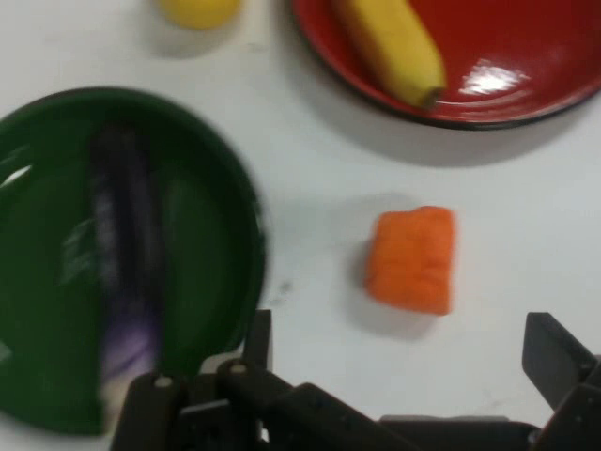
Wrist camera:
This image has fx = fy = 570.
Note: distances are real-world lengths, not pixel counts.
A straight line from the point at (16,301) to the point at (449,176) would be 29.4 cm long.
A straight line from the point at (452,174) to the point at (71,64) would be 28.0 cm long.
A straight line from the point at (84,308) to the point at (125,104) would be 13.4 cm long.
